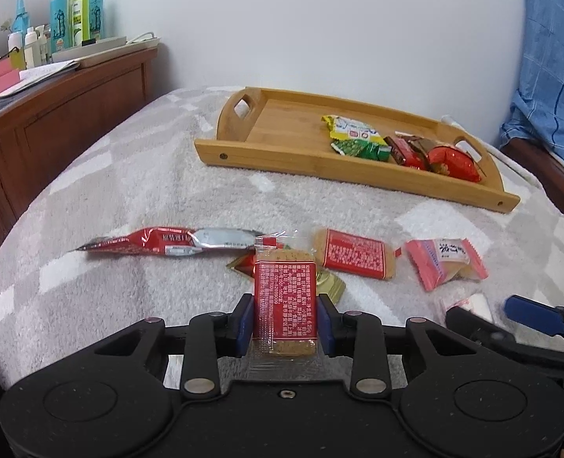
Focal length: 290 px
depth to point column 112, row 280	0.187 meters
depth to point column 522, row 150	0.533 meters
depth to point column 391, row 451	0.040 meters
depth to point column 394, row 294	0.199 meters
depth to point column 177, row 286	0.190 meters
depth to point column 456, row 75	0.584 meters
